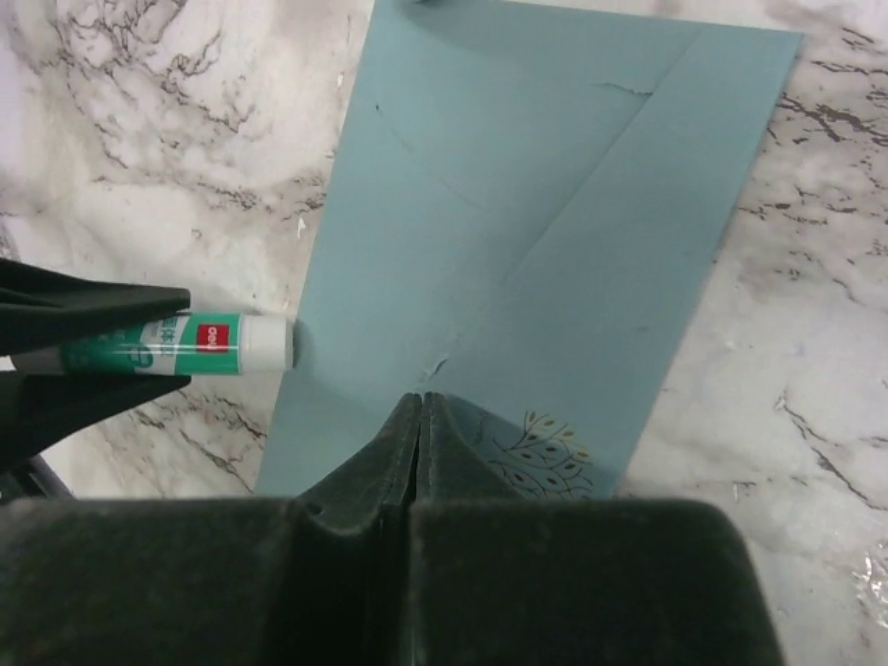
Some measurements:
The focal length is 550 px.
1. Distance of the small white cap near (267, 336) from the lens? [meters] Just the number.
0.164
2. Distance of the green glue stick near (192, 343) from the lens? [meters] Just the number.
0.157
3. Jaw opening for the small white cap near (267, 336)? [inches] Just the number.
0.6
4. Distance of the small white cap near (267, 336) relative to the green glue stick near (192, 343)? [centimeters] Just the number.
2.1
